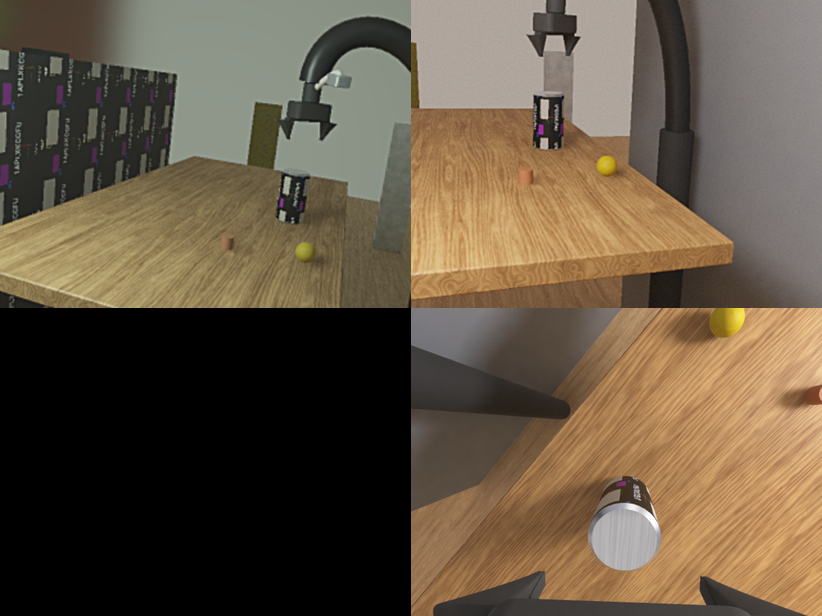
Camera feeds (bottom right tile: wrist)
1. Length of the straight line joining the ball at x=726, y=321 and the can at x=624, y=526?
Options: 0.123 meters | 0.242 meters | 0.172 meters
0.242 meters
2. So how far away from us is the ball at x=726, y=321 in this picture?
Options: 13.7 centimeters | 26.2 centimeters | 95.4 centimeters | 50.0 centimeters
26.2 centimeters
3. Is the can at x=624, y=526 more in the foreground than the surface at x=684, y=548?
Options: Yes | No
Yes
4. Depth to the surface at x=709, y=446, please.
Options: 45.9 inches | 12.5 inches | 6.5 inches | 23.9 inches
12.5 inches
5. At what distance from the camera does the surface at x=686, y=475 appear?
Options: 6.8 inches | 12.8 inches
12.8 inches
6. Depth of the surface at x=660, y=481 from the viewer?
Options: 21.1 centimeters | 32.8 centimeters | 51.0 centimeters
32.8 centimeters
